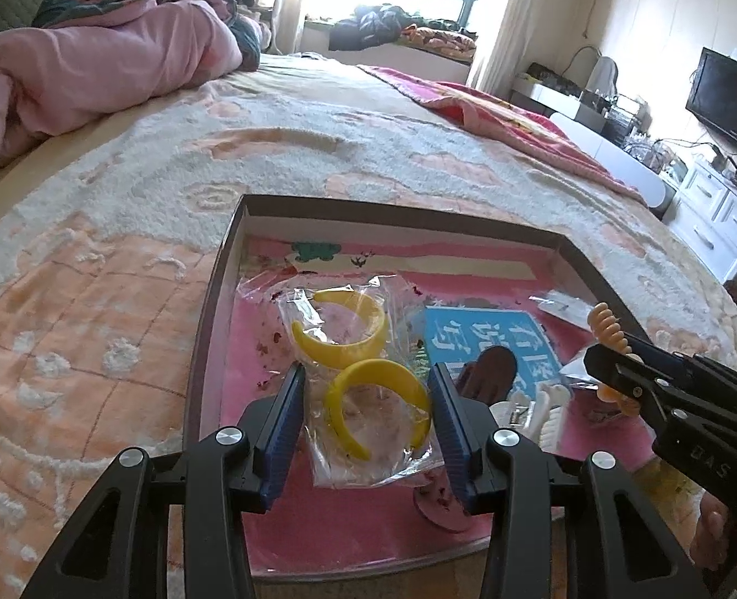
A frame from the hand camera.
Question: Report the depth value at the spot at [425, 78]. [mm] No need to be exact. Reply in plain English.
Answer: Depth: 2266 millimeters.

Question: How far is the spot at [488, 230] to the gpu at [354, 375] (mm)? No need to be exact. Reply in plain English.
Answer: The camera can't see the gpu from here.

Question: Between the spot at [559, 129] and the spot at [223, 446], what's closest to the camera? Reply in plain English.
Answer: The spot at [223, 446] is closer to the camera.

